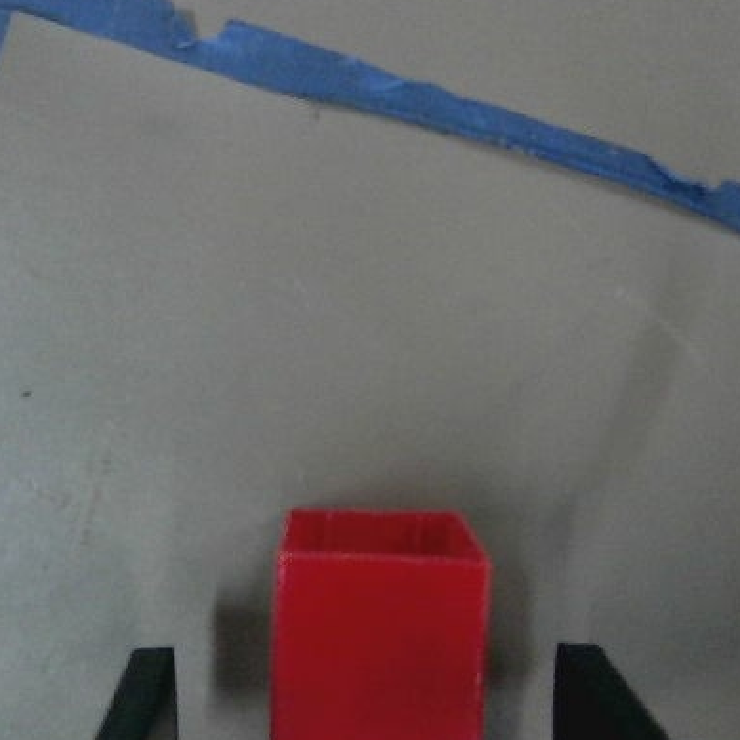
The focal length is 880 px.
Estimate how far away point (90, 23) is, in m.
0.155
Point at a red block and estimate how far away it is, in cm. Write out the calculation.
Location: (380, 616)
Endpoints: (274, 666), (484, 672)
Size in pixels = √((484 - 274)² + (672 - 666)²) = 210 px
Actual size ≈ 3.0 cm
Depth = focal length × actual size / size in pixels = 880 × 3.0 / 210 = 12.6 cm
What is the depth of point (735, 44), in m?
0.150
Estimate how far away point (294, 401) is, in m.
0.157
